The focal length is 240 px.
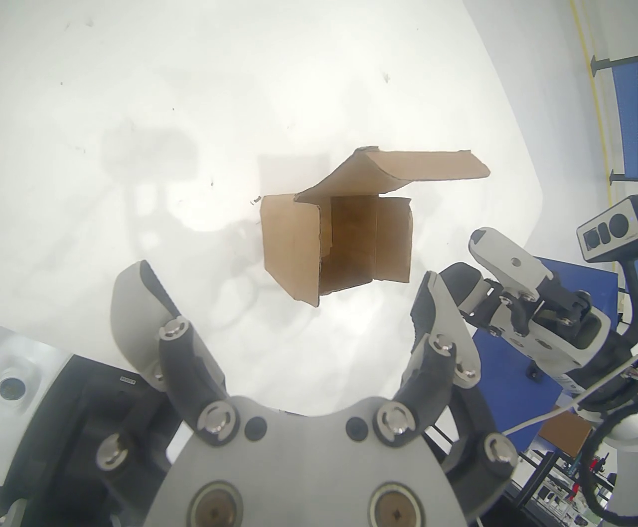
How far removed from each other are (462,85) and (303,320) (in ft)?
1.299

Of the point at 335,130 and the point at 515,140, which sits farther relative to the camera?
the point at 515,140

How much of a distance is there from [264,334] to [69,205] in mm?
216

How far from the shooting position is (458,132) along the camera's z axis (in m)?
0.339

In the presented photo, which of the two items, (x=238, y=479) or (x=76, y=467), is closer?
(x=238, y=479)

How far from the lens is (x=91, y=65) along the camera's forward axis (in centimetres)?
16.2

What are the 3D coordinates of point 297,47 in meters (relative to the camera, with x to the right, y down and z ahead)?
(-0.012, -0.210, 0.222)

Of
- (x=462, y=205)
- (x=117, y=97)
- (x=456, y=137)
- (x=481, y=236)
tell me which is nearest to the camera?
(x=481, y=236)

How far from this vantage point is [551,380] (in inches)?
17.15

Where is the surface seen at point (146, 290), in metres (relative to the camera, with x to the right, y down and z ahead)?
(-0.058, 0.010, 0.083)

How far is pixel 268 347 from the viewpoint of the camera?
28.8cm

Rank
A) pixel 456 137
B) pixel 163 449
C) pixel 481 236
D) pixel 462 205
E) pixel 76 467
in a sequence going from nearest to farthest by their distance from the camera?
pixel 163 449 → pixel 481 236 → pixel 456 137 → pixel 462 205 → pixel 76 467

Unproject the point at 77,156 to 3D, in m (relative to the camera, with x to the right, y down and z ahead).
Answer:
(-0.181, -0.083, 0.173)

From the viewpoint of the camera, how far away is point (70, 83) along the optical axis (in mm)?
159

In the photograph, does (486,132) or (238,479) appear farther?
(486,132)

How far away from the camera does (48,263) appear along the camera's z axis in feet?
0.590

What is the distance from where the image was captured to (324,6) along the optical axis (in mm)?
222

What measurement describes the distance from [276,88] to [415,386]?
0.863 ft

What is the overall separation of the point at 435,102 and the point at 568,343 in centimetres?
31.4

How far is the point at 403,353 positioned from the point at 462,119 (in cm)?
37.5

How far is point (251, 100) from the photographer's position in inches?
8.53

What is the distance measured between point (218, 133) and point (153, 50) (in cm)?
7.7

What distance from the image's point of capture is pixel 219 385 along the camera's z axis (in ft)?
0.237
